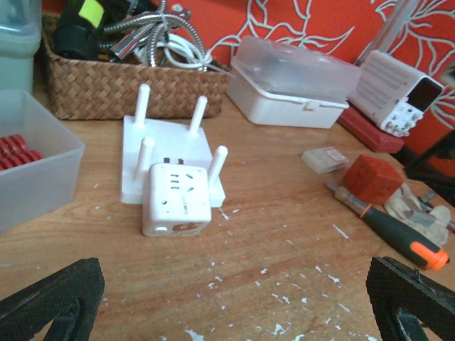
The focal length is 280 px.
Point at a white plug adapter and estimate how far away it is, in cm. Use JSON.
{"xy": [175, 207], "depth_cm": 24.5}
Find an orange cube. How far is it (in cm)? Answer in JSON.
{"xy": [370, 179], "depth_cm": 44.9}
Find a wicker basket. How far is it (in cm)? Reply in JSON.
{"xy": [87, 90], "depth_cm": 35.2}
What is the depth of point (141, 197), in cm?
30.1
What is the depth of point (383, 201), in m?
0.480
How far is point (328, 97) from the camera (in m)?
0.597
